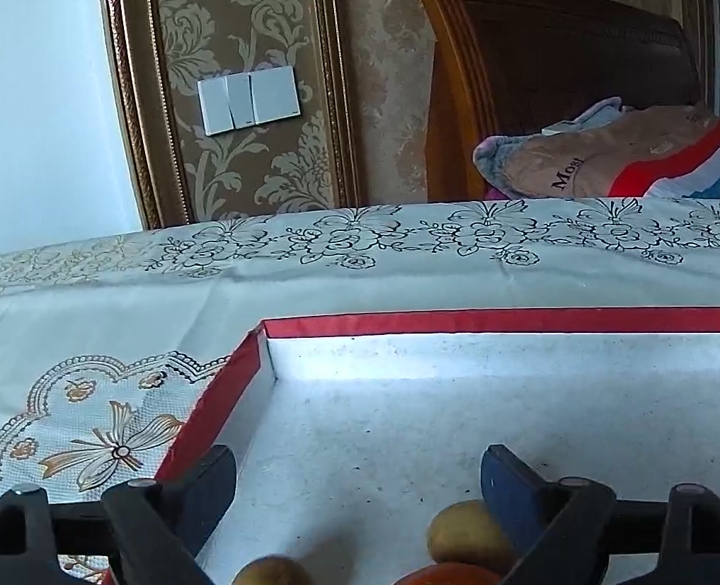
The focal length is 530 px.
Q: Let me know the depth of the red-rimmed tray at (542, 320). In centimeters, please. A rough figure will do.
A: approx. 24 cm
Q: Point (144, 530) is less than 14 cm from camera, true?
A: yes
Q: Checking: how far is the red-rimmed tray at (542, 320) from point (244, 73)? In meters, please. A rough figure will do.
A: approx. 0.72 m
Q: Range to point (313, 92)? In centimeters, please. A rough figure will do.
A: approx. 89 cm
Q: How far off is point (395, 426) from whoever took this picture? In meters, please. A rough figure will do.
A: approx. 0.23 m
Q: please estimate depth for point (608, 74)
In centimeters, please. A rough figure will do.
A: approx. 142 cm
